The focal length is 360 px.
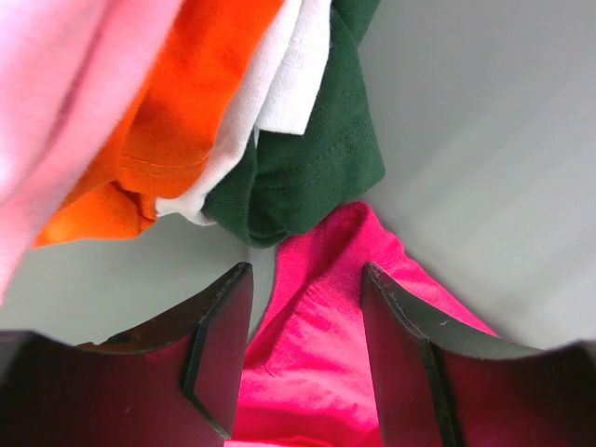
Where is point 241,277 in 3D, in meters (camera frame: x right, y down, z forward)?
(-0.021, 0.018, 0.127)

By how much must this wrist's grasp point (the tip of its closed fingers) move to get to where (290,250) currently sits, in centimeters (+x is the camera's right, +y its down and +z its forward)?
(-0.6, -0.8, 0.4)

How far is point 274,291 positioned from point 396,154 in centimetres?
7.8

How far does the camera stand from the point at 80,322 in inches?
5.98

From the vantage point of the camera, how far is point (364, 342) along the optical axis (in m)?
0.174

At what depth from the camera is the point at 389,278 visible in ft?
0.397

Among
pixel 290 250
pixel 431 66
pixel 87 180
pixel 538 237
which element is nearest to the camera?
pixel 87 180

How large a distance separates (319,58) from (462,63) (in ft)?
0.206

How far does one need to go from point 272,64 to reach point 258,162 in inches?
1.27

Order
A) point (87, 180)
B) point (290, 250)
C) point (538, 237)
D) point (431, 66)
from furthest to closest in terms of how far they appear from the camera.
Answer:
point (538, 237)
point (290, 250)
point (431, 66)
point (87, 180)

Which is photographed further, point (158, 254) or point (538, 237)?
point (538, 237)

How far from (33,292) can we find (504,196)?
0.664 ft

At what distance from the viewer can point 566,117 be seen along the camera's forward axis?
0.151m

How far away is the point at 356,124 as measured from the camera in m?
0.122

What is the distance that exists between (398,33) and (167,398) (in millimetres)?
128

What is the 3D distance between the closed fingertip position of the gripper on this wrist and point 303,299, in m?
0.018

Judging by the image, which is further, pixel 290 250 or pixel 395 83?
pixel 290 250

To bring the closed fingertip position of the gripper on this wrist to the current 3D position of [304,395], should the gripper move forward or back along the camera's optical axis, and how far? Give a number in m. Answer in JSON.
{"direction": "forward", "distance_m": 0.034}

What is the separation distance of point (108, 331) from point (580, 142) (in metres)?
0.222

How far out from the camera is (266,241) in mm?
135

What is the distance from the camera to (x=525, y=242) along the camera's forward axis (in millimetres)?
178

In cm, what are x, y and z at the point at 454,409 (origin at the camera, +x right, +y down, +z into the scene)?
(2.4, 3.0, 5.8)

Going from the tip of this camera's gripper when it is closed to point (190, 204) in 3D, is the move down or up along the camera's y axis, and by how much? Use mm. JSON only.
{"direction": "up", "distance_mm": 25}

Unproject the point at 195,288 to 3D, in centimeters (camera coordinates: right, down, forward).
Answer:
(-4.6, 2.7, 15.4)

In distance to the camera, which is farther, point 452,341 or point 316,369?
point 316,369

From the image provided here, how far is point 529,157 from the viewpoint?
15.7cm

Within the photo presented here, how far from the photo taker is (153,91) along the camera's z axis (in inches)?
2.84
